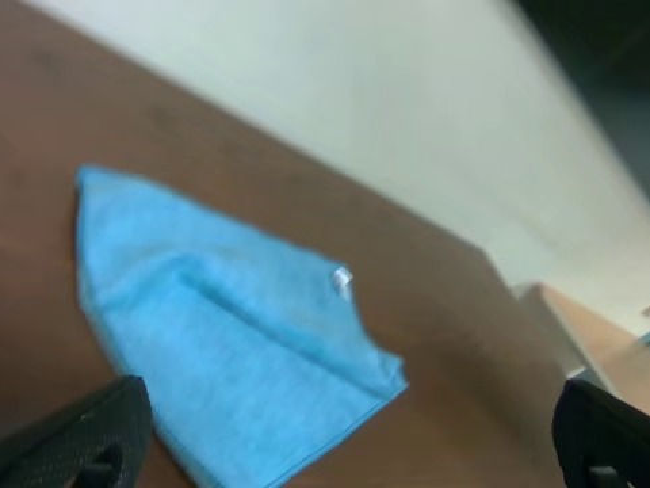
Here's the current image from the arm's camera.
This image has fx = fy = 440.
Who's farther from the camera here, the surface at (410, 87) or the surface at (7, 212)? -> the surface at (410, 87)
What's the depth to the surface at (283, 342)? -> 37.4 centimetres
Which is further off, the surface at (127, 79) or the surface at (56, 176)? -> the surface at (127, 79)
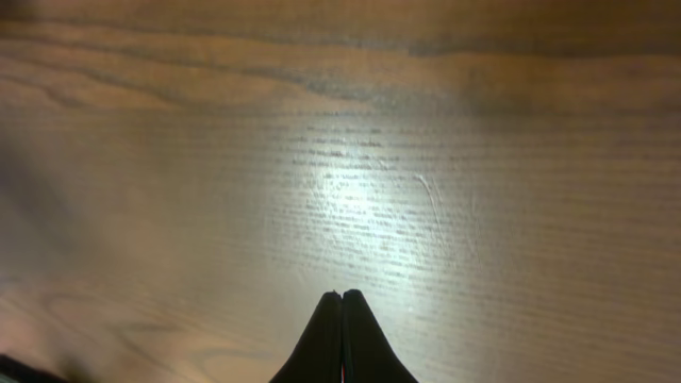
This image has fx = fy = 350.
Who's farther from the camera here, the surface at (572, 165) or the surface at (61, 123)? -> the surface at (61, 123)
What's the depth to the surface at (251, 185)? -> 18.1 centimetres
